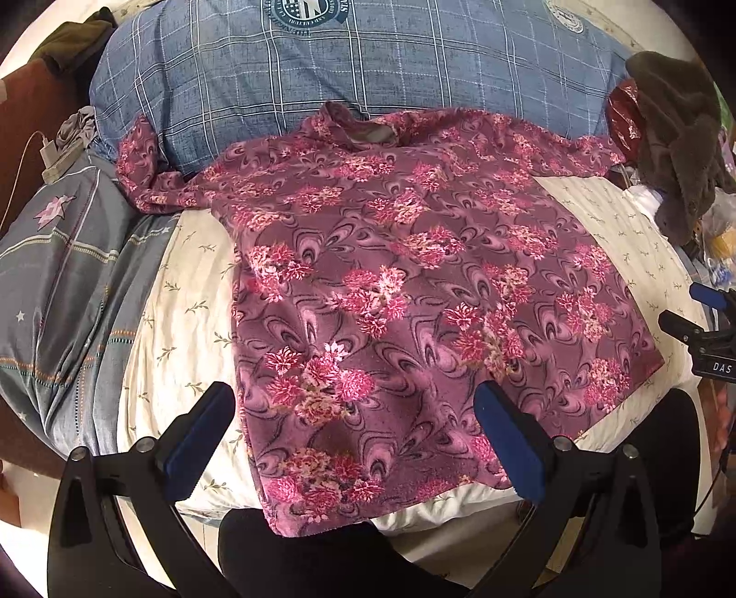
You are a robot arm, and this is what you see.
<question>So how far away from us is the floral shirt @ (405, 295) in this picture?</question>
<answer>20.6 centimeters</answer>
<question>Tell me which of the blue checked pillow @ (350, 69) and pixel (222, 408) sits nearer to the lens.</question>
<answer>pixel (222, 408)</answer>
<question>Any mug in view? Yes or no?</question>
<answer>no</answer>
